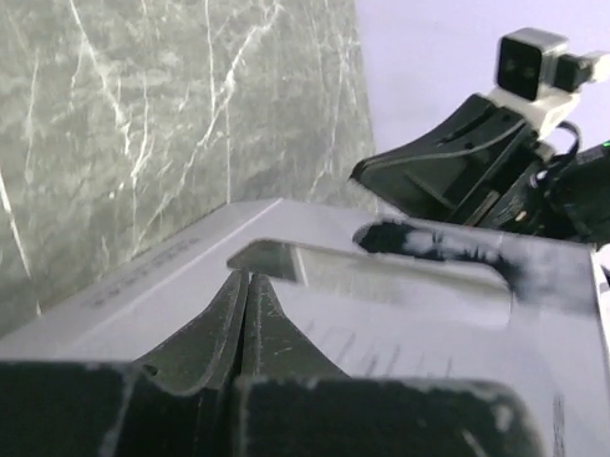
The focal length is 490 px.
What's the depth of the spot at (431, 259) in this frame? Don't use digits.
ten inches
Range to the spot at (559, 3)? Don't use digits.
twenty-six inches
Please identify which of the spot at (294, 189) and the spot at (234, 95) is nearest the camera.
the spot at (234, 95)
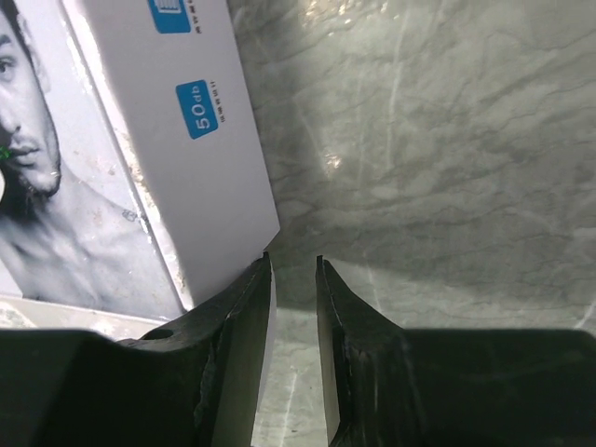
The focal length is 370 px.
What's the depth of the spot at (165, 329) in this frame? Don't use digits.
three inches
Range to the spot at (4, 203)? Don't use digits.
five inches
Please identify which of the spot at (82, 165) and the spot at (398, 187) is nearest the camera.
the spot at (82, 165)
